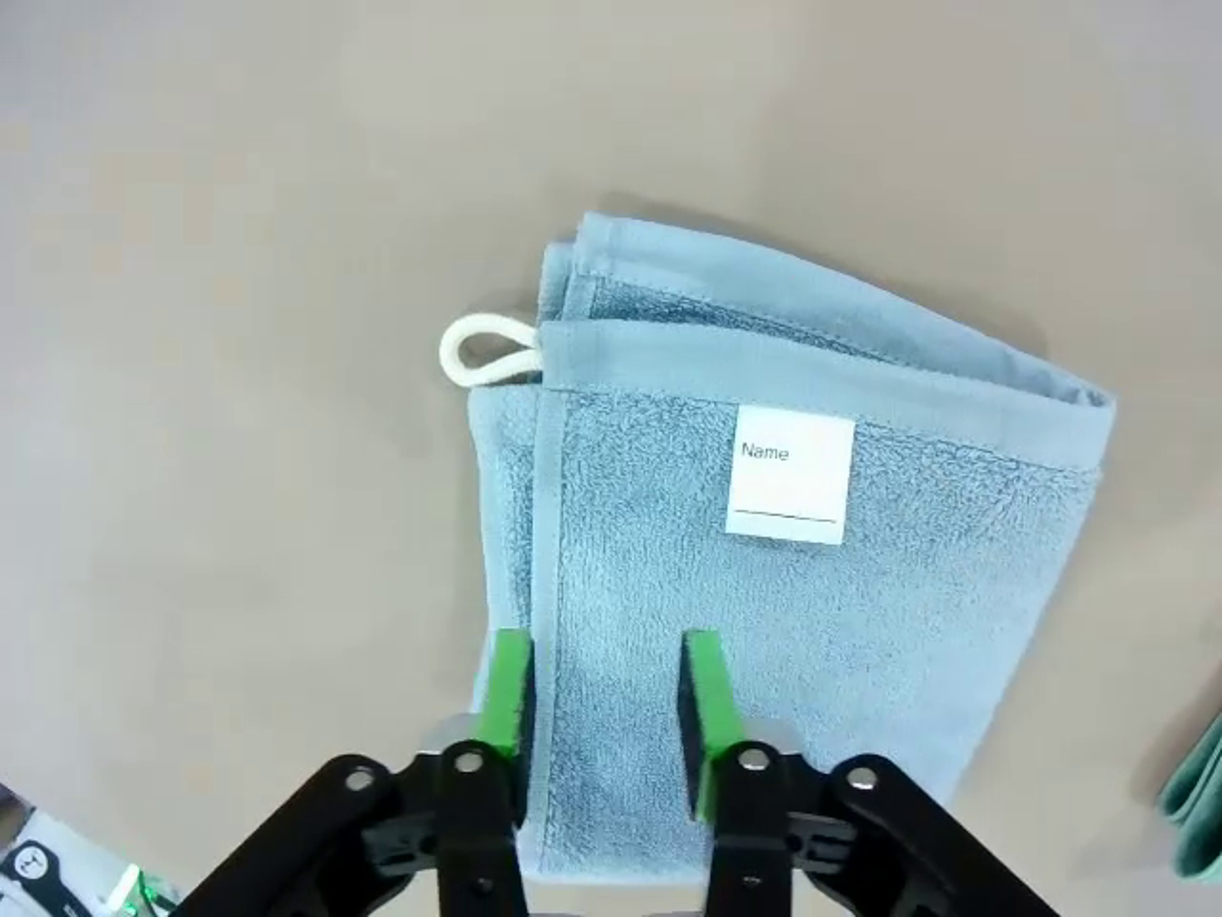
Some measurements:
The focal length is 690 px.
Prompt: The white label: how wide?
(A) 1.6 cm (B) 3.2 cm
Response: (B) 3.2 cm

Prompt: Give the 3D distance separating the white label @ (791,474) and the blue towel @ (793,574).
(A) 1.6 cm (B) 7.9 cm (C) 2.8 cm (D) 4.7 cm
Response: (C) 2.8 cm

